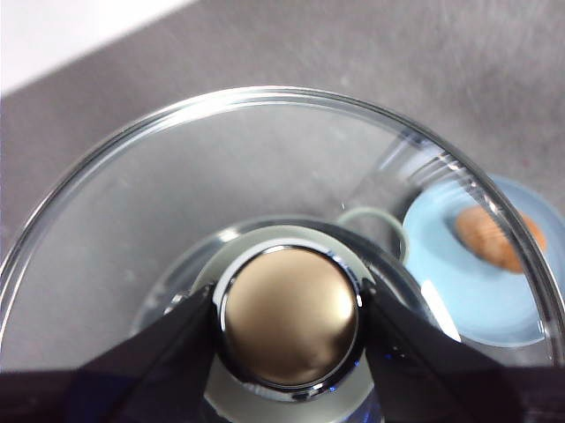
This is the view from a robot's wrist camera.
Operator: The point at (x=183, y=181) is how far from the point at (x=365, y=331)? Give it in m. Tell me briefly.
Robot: The distance is about 0.447 m.
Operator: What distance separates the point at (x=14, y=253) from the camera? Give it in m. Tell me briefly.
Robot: 0.151 m.
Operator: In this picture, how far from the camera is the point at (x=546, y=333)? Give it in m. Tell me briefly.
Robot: Approximately 0.154 m.
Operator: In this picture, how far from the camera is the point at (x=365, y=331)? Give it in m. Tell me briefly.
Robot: Roughly 0.114 m.
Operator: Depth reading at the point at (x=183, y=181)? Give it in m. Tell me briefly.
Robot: 0.524 m or so.
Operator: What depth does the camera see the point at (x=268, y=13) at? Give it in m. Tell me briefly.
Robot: Around 0.634 m.
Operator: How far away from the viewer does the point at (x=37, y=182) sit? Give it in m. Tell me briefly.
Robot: Roughly 0.509 m from the viewpoint.
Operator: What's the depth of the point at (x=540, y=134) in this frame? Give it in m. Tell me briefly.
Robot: Around 0.539 m.
